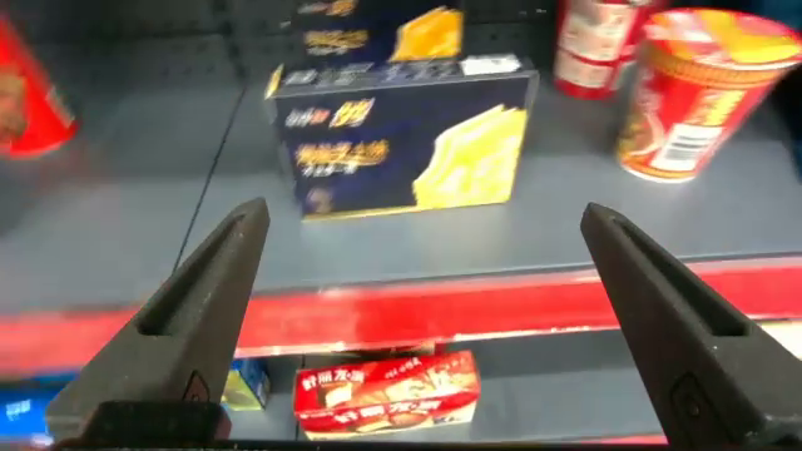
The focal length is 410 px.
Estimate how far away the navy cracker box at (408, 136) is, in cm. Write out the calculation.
True size ≈ 16.9 cm
Edge pixels: (281, 144), (524, 129)
Apparent size = √((524 - 281)² + (144 - 129)²) = 243 px
Distance = focal length · true size / apparent size = 410 · 16.9 / 243 = 28.5 cm
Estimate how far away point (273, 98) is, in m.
0.253
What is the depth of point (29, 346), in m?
0.276
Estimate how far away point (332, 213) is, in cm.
32.5
